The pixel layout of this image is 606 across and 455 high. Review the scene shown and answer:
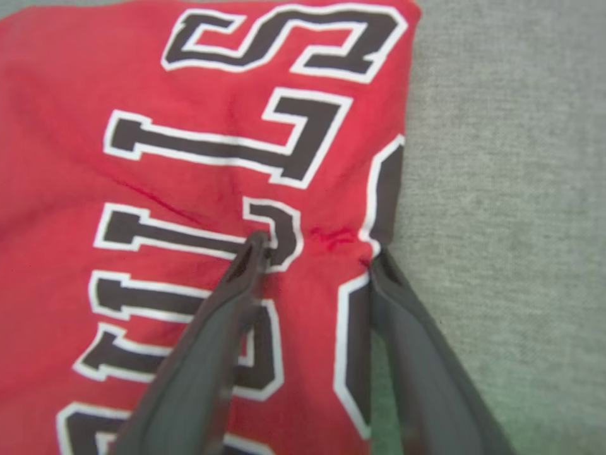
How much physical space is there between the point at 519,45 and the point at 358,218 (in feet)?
0.262

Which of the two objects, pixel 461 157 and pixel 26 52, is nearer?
pixel 461 157

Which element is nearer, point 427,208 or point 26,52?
point 427,208

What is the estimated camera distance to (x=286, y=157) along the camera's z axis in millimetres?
90

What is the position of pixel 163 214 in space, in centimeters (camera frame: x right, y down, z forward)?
(-4.5, -0.4, 10.1)

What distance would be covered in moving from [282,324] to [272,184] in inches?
1.58

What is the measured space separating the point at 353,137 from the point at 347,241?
0.030 m

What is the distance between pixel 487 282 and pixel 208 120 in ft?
0.312

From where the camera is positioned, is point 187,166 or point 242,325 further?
point 187,166

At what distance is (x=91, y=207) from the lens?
0.343 ft

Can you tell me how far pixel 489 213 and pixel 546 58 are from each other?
56 millimetres

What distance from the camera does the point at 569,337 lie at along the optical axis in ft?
0.251

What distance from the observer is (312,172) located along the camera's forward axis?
89 millimetres

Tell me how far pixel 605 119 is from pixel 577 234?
3.7 cm

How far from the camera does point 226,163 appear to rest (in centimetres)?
9.6

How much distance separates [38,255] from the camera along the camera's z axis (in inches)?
4.20

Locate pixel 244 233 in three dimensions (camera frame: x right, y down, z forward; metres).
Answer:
(-0.018, 0.002, 0.098)

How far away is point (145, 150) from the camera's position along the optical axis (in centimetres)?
10.0

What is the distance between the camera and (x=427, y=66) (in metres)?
0.099

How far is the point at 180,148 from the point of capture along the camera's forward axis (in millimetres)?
98

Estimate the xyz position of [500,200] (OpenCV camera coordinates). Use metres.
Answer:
(0.057, -0.008, 0.086)
